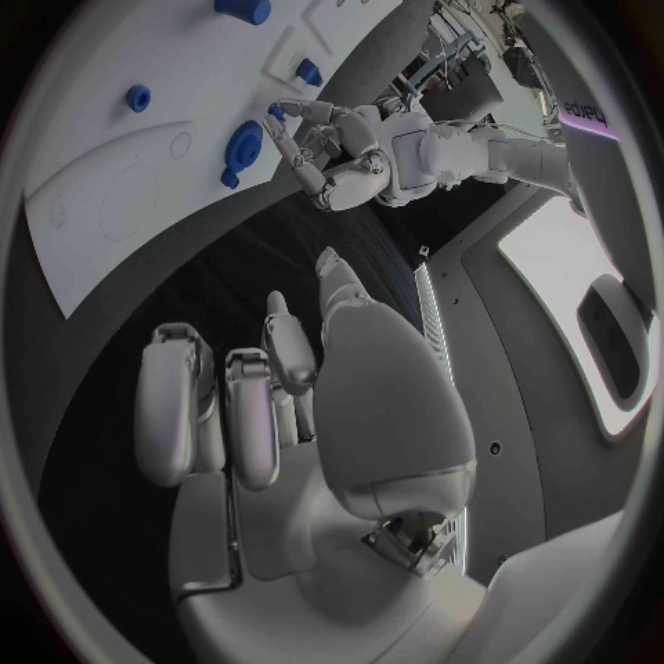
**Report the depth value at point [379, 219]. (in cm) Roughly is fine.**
Its depth is about 251 cm.

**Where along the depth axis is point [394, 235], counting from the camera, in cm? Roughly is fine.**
Around 263 cm.

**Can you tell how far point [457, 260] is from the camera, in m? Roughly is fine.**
It's about 2.20 m away.

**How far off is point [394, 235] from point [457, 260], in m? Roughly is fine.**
0.98 m

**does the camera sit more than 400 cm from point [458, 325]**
no

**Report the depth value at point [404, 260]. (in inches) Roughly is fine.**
Point [404, 260] sits about 107 in away.

